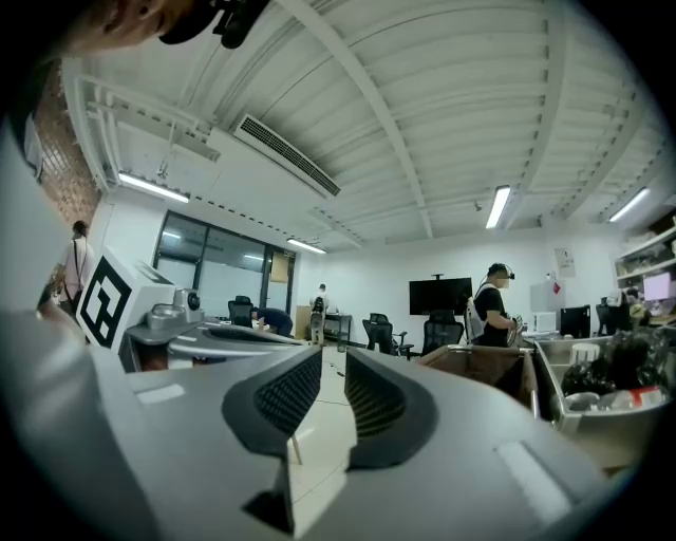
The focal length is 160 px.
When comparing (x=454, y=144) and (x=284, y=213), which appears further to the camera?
(x=284, y=213)

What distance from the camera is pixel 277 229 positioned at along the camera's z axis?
12.982 ft

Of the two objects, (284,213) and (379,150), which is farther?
(284,213)

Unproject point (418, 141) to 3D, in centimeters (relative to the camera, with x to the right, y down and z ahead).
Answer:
(111.1, -160.5, 168.6)

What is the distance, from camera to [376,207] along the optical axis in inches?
124.27

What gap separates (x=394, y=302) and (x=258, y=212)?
12.373ft

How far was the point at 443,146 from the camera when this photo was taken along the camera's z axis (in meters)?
1.64

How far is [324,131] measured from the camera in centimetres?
182.7

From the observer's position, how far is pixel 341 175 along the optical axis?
100.15 inches

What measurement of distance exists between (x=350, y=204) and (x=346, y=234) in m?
1.02

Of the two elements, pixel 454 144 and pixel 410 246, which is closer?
pixel 454 144

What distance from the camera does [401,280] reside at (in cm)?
363.7

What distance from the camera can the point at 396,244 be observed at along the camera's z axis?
3983 millimetres

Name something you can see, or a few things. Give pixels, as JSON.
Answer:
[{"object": "cart", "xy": [488, 366]}]

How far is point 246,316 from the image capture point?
8.382ft

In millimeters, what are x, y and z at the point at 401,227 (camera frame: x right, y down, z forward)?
(1594, -800, 3626)

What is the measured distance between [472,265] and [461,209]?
49.18 inches

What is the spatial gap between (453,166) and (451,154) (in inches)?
9.13
